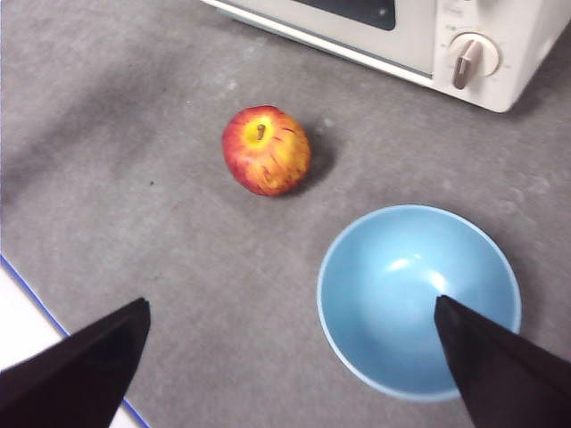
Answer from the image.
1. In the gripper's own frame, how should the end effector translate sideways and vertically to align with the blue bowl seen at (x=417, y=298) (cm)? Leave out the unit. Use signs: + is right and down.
(9.2, 9.5)
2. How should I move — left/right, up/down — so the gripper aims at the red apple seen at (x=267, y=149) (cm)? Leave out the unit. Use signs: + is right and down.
(-2.1, -0.4)
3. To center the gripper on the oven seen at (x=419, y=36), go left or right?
right
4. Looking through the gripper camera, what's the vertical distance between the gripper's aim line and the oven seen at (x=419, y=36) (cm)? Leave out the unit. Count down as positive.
-8.6
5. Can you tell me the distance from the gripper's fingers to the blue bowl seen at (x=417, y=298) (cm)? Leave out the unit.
20.2
